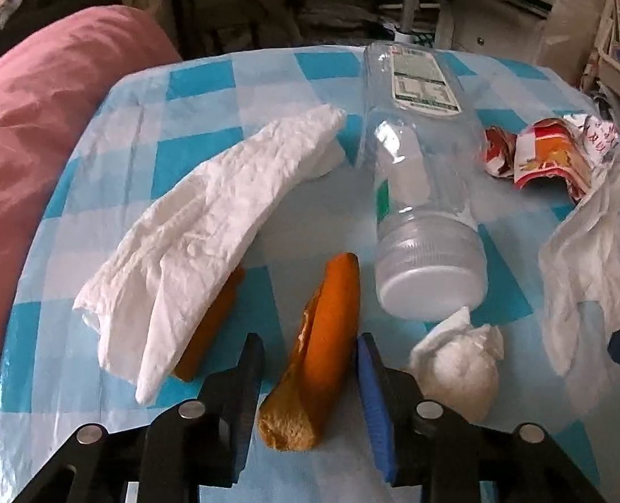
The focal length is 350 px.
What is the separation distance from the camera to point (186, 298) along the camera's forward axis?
10.6 centimetres

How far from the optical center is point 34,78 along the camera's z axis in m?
0.220

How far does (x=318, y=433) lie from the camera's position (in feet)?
0.328

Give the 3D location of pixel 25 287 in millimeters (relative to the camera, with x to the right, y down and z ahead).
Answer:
(-145, 17, 133)

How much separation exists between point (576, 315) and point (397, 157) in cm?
11.9

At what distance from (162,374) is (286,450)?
0.047 metres

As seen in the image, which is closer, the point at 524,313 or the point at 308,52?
the point at 524,313

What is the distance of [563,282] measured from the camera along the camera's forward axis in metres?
0.130

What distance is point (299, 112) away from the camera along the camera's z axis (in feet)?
0.728

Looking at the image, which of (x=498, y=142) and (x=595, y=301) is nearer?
(x=595, y=301)

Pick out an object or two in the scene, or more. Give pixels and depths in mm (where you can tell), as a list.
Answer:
- crumpled red wrapper (552, 149): 170 mm
- orange peel (326, 347): 111 mm
- clear plastic bottle (416, 183)
- balled tissue (459, 370): 106 mm
- large white tissue (207, 234): 124 mm

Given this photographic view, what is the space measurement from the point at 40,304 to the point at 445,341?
0.177 meters

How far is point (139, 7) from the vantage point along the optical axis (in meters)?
0.592

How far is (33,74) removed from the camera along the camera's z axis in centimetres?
22.3

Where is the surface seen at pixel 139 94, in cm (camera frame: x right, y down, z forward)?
(-14.1, -13.1, 24.3)

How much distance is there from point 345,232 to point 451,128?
0.222ft

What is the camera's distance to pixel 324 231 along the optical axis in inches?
6.36
